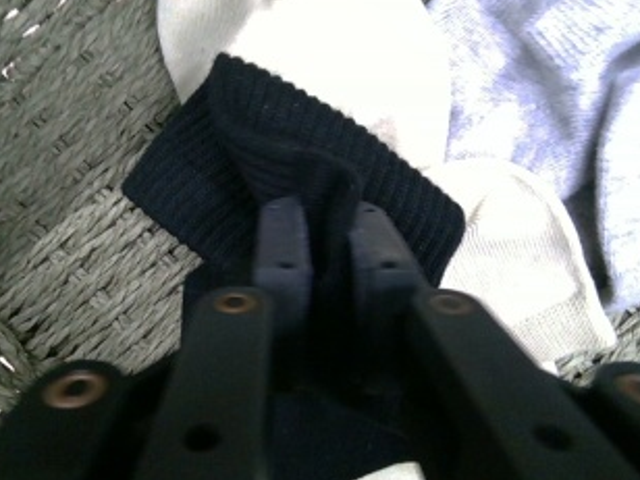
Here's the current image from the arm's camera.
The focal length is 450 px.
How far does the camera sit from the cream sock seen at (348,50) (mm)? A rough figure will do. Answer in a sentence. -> The camera is 131 mm from the cream sock seen at (348,50).
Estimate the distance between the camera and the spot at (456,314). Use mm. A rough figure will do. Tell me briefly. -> 75 mm.
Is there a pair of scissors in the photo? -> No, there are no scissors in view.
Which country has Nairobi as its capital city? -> Nairobi is the capital of Kenya.
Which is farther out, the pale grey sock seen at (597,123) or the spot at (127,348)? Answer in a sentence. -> The farther one is the spot at (127,348).
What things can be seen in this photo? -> Dark ribbed sock, white and pale lavender-grey knitted fabric, woven surface, gripper jaws
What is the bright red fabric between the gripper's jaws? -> It's not red; it's a very dark, ribbed fabric.
